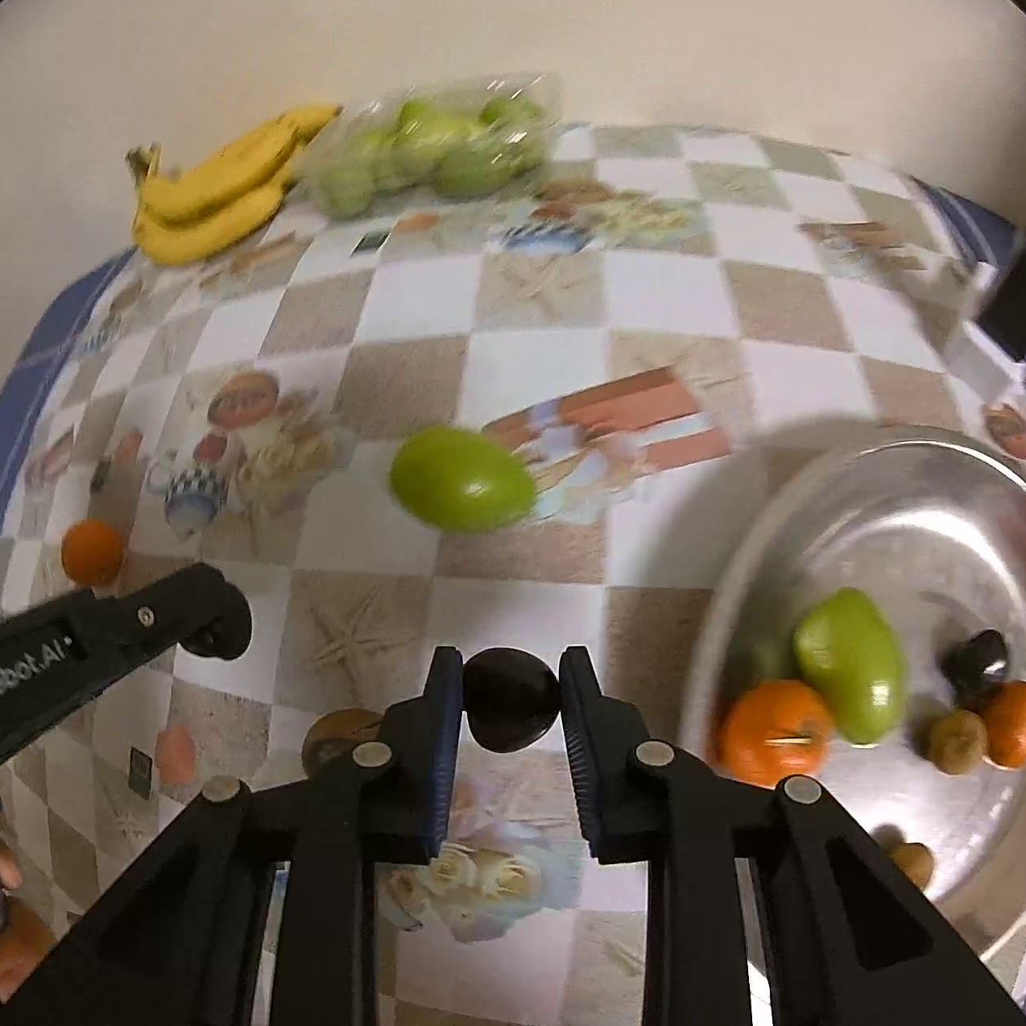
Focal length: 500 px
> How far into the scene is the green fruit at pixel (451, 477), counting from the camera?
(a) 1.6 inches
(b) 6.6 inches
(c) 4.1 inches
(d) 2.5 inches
b
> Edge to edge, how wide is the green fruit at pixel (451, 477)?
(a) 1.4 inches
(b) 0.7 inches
a
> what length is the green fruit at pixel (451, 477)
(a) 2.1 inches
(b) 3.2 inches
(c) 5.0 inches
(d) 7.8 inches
a
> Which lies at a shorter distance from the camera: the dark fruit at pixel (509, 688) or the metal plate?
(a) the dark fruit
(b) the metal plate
a
